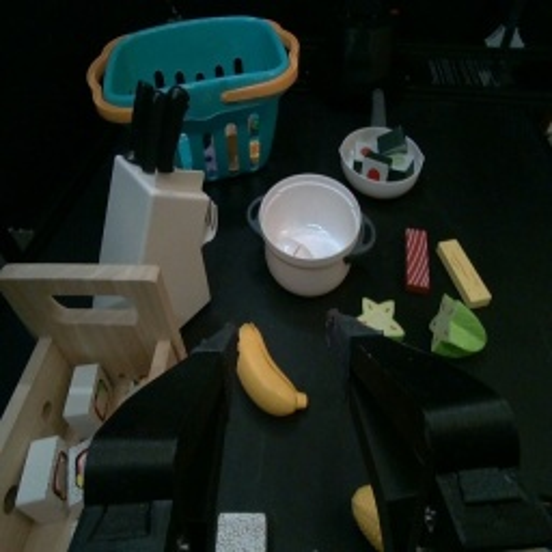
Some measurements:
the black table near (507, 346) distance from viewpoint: 0.35 metres
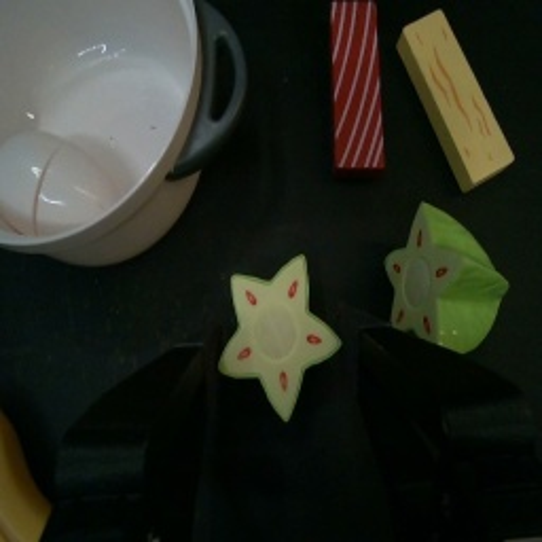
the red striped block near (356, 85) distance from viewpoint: 0.18 metres
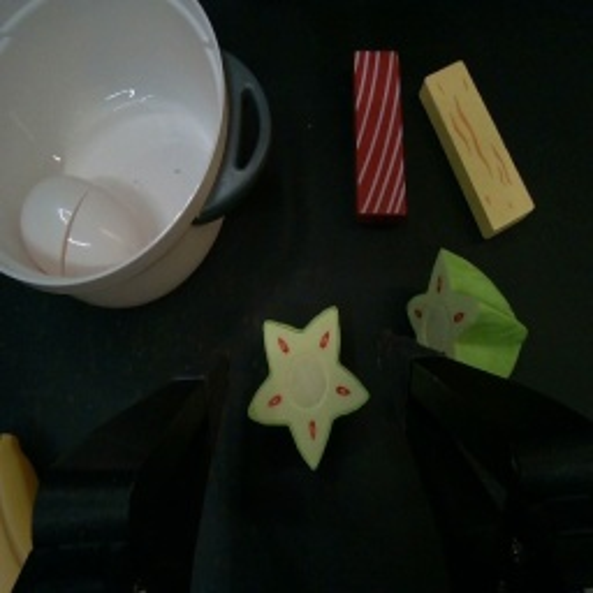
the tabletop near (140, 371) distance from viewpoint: 0.19 metres
